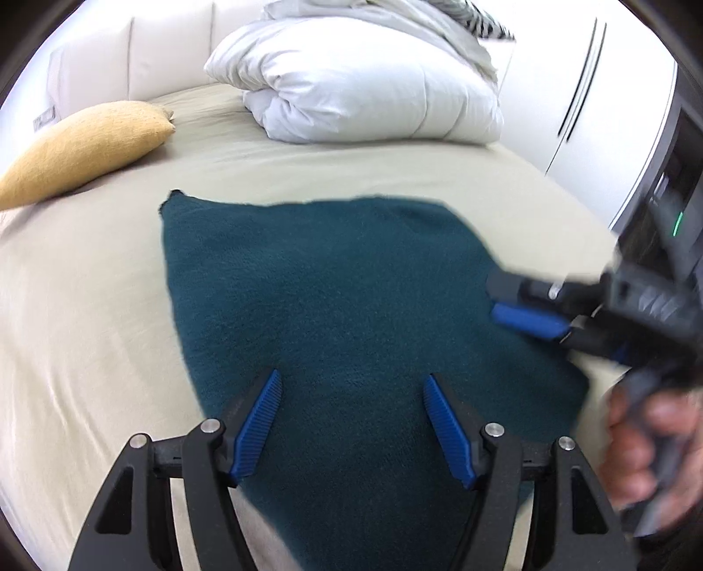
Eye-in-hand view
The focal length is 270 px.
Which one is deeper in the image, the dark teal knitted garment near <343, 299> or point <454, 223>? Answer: point <454, 223>
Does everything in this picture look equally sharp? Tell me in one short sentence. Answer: No, the hand and the gripper on the right are blurred.
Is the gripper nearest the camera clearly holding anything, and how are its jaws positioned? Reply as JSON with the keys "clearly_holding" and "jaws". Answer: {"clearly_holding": false, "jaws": "open"}
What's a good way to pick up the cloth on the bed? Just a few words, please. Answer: Pinch an edge and lift gently.
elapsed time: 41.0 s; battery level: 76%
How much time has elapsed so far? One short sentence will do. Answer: The elapsed time is 41.0 s.
